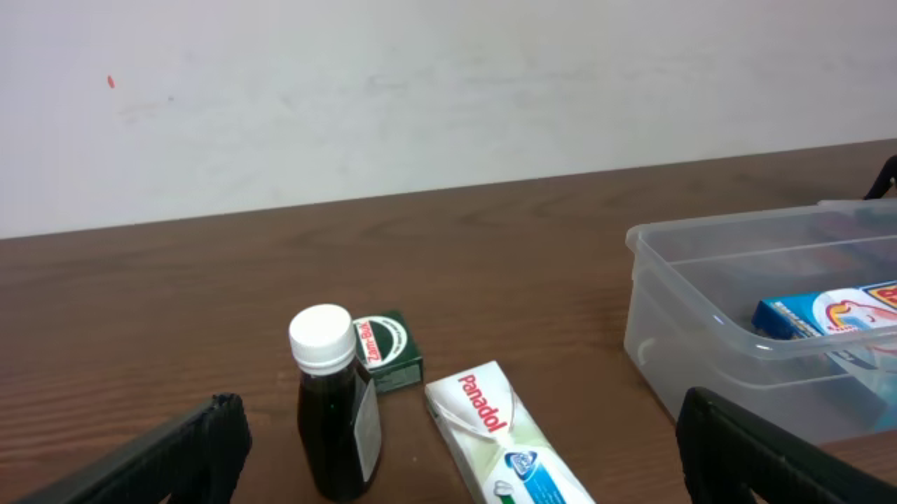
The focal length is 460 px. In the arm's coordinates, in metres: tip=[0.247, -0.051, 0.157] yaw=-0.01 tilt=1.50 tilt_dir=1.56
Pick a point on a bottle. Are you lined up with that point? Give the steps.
Bottle: at (338, 417)
Spot straight below the gripper: below the picture
Offset right in the picture ≈ -0.055 m
Offset up in the picture ≈ 0.084 m
Picture right, in the arm's axes = (cos(yaw), sin(yaw)) = (cos(-0.01), sin(-0.01)) = (1.000, -0.010)
Picture up, in the arm's axes = (-sin(yaw), cos(yaw)) = (0.010, 1.000)
Move = offset right · picture right + offset up · picture up = -0.055 · (1.000, -0.010) + 0.084 · (0.010, 1.000) = (-0.054, 0.085) m
Target = tip + move = (0.247, -0.051) + (-0.054, 0.085) = (0.193, 0.034) m
Length of the move = √((-0.054)² + 0.085²) = 0.101 m
Lined up (within 0.02 m)? 0.101 ≥ 0.02, so no
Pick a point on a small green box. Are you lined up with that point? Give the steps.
Small green box: at (390, 357)
Spot straight below the gripper: below the picture
Offset right in the picture ≈ -0.043 m
Offset up in the picture ≈ 0.170 m
Picture right, in the arm's axes = (cos(yaw), sin(yaw)) = (cos(-0.01), sin(-0.01)) = (1.000, -0.010)
Picture up, in the arm's axes = (-sin(yaw), cos(yaw)) = (0.010, 1.000)
Move = offset right · picture right + offset up · picture up = -0.043 · (1.000, -0.010) + 0.170 · (0.010, 1.000) = (-0.041, 0.170) m
Target = tip + move = (0.247, -0.051) + (-0.041, 0.170) = (0.206, 0.119) m
Length of the move = √((-0.041)² + 0.170²) = 0.175 m
Lined up (within 0.02 m)? 0.175 ≥ 0.02, so no
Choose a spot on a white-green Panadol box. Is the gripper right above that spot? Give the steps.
White-green Panadol box: at (515, 473)
Spot straight below the gripper: below the picture
Offset right in the picture ≈ 0.032 m
Offset up in the picture ≈ 0.078 m
Picture right, in the arm's axes = (cos(yaw), sin(yaw)) = (cos(-0.01), sin(-0.01)) = (1.000, -0.010)
Picture up, in the arm's axes = (-sin(yaw), cos(yaw)) = (0.010, 1.000)
Move = offset right · picture right + offset up · picture up = 0.032 · (1.000, -0.010) + 0.078 · (0.010, 1.000) = (0.033, 0.078) m
Target = tip + move = (0.247, -0.051) + (0.033, 0.078) = (0.280, 0.027) m
Length of the move = √(0.033² + 0.078²) = 0.085 m
Lined up (within 0.02 m)? 0.085 ≥ 0.02, so no
